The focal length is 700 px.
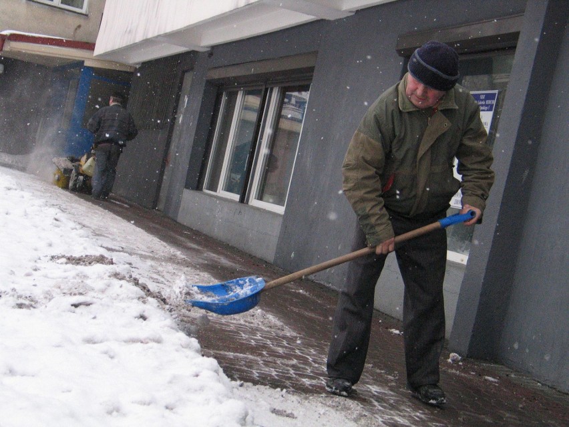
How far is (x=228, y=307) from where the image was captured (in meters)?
4.18

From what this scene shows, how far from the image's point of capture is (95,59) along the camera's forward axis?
67.2 ft

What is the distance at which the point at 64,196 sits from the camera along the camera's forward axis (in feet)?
41.9

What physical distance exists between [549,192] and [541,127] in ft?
1.87

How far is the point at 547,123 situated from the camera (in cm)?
574

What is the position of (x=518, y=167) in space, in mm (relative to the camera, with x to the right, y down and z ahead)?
(1913, -377, 5742)

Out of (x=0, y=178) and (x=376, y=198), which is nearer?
(x=376, y=198)

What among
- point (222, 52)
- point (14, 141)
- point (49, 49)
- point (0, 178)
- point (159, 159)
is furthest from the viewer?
point (14, 141)

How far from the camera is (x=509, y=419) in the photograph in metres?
4.14

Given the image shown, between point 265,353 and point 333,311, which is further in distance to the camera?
point 333,311

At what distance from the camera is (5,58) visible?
24.5m

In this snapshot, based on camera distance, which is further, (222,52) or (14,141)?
(14,141)

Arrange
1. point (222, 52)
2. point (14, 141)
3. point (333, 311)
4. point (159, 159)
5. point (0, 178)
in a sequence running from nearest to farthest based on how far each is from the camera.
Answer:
1. point (333, 311)
2. point (0, 178)
3. point (222, 52)
4. point (159, 159)
5. point (14, 141)

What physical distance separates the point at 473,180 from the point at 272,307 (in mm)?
2783

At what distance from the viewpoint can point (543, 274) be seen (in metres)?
5.53

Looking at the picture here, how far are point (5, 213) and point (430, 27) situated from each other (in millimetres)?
4821

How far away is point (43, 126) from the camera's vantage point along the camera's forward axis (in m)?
24.8

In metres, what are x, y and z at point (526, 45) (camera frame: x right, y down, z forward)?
(1.99, -1.39, 5.79)

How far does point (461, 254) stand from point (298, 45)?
15.9 ft

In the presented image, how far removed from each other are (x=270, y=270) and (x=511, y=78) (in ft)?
14.3

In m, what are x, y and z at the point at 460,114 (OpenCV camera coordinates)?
(1.00, -0.56, 4.00)

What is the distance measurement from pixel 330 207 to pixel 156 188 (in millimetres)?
7853

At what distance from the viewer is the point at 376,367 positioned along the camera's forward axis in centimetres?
485
